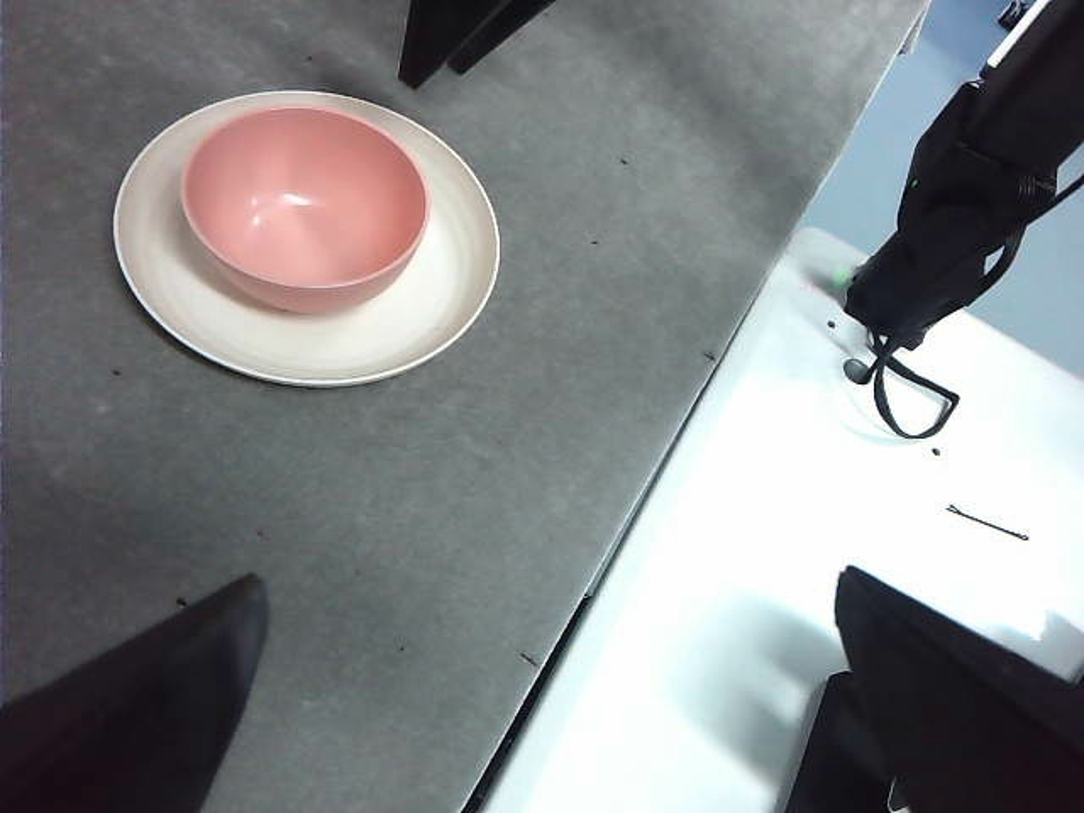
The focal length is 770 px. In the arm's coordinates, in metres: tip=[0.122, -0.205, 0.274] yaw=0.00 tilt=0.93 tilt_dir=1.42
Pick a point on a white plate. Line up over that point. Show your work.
White plate: pixel (375, 339)
Spot straight below the gripper: (439, 779)
Gap right in the picture ≈ -0.054 m
Gap up in the picture ≈ 0.213 m
Picture right, in the arm's axes = (cos(yaw), sin(yaw)) = (cos(0.00), sin(0.00)) = (1.000, 0.000)
Picture up, in the arm's axes = (-sin(yaw), cos(yaw)) = (0.000, 1.000)
Move = gap right × picture right + gap up × picture up = -0.054 × (1.000, 0.000) + 0.213 × (0.000, 1.000) = (-0.054, 0.213) m
Target = tip + move = (0.122, -0.205) + (-0.054, 0.213) = (0.068, 0.008) m
Distance to move = √((-0.054)² + 0.213²) = 0.220 m
Lined up to begin with (within 0.02 m)? 0.220 ≥ 0.02, so no
